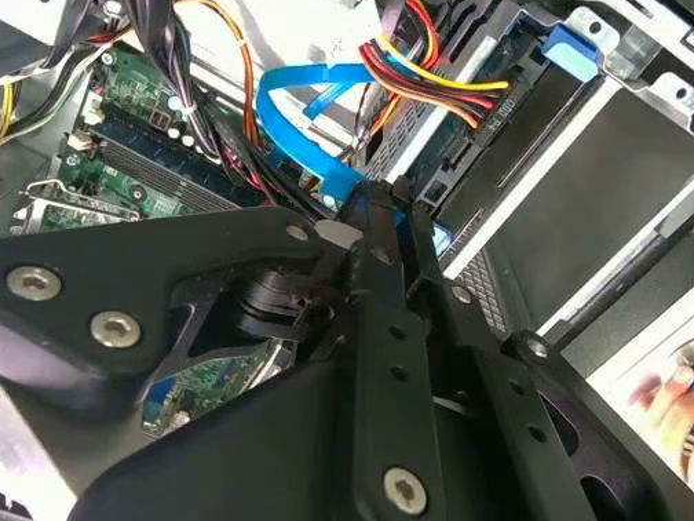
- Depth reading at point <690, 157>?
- 7.4 in
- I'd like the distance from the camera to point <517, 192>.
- 7.5 in
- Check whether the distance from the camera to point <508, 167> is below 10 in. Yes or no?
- Yes
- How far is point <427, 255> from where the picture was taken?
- 5.4 in
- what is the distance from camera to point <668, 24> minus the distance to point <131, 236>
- 2.4 in
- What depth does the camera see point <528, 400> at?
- 3.6 in
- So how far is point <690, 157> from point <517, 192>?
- 2.4 in
